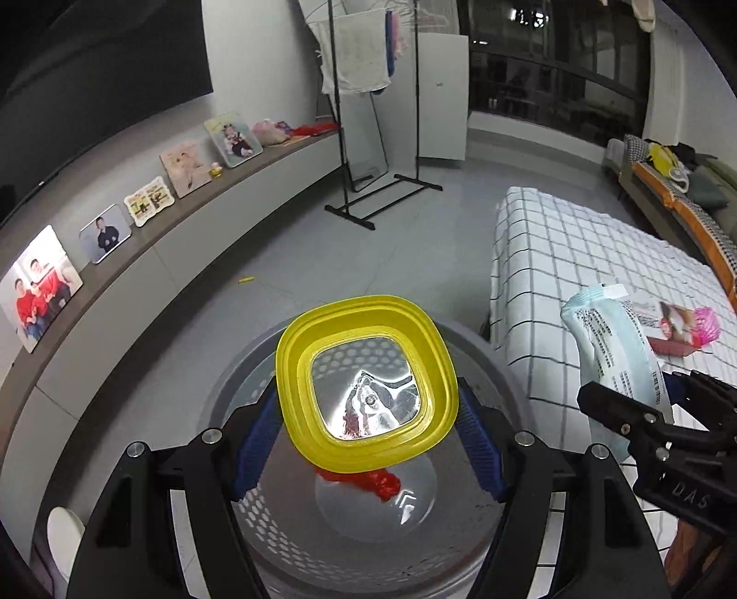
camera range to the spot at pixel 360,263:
1062 mm
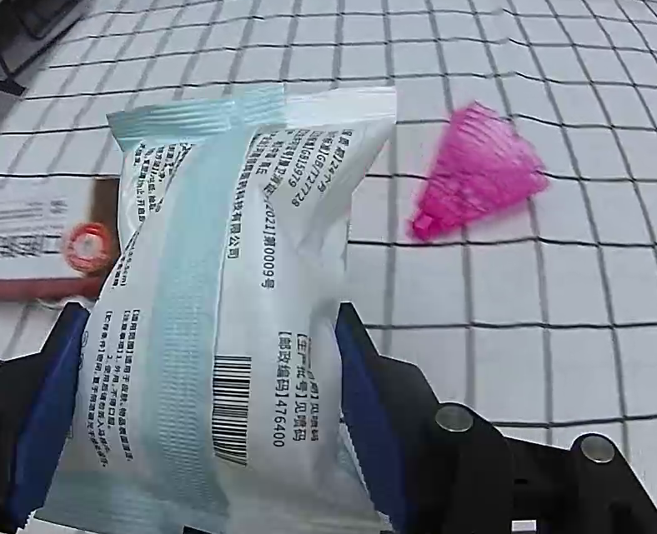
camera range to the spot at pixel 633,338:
220 mm
